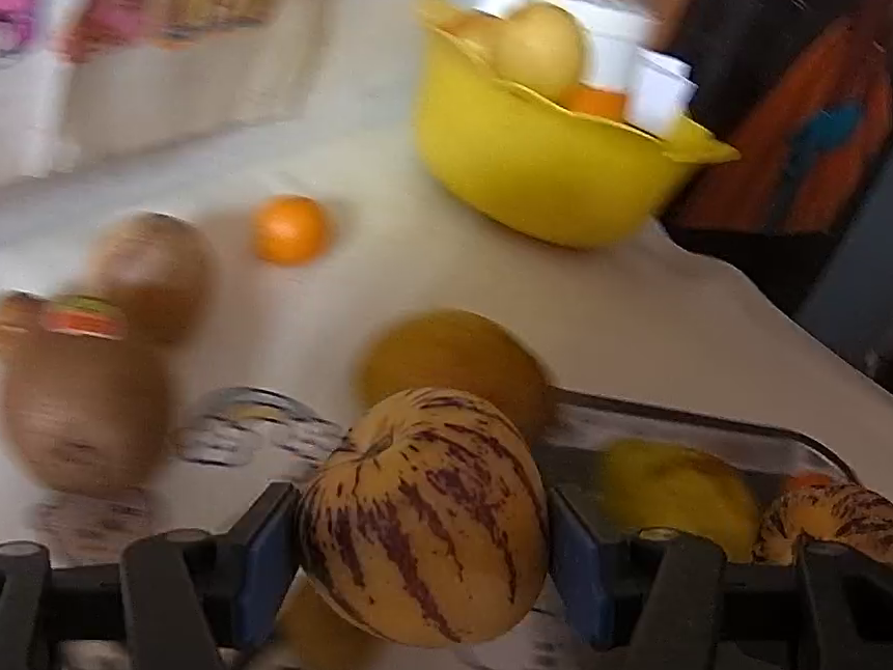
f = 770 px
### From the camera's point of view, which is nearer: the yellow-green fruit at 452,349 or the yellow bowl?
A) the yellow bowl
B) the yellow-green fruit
B

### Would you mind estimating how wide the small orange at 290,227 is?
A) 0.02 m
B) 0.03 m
B

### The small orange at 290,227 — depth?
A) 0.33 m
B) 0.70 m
A

